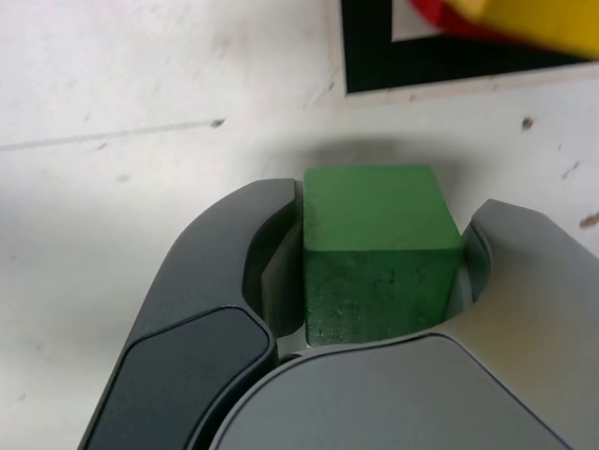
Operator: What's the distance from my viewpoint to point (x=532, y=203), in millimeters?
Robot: 184 millimetres.
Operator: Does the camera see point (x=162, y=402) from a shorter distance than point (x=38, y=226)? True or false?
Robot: True.
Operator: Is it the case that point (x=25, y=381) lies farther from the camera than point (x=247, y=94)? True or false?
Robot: True.
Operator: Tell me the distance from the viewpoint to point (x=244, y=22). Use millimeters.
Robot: 139 millimetres or so.
